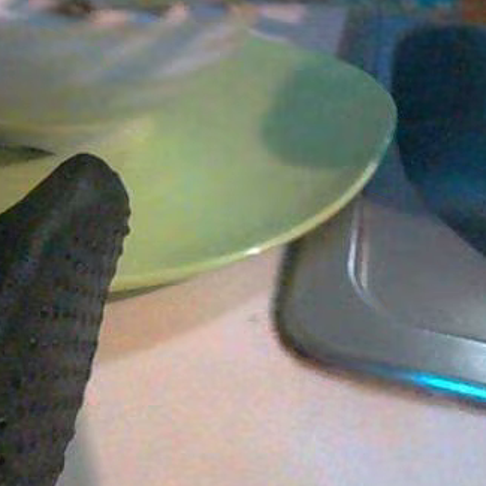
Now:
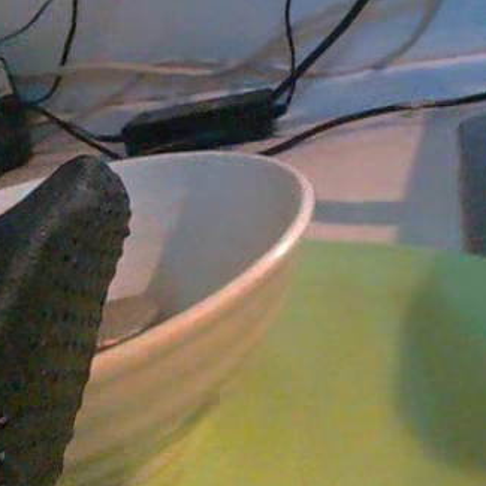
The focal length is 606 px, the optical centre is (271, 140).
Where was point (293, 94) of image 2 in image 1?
out of view
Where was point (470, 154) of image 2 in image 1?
[359, 8]
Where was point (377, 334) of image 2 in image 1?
[259, 97]
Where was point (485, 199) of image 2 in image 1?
[360, 42]
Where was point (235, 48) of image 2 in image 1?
out of view
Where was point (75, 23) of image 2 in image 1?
out of view
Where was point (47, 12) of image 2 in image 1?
out of view
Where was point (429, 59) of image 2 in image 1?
out of view
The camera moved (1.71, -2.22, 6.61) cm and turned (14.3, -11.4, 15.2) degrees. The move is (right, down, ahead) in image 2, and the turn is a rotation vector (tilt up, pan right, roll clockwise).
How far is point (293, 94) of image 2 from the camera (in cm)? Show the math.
Match in image 1: out of view, so can't triangulate
Estimated depth: about 53.3 cm
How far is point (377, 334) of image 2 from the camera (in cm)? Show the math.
Match in image 1: (259, 97)
Lens distortion: small
With the camera's turn undone = (259, 97) rotated by (-14.3, 11.4, -15.2) degrees = (390, 237)
Shift in y = 237 - 334 = -97 px
Pixels from centre = 237 - 140 = 97 px
Depth = (focal length * move down - pixels from centre * move ahead) / shift = (606 * (-2.22) - 97 * 6.61) / (-97) = (-1345.32 - 641.17) / (-97) = -1986.49 / (-97) = 20.5 cm
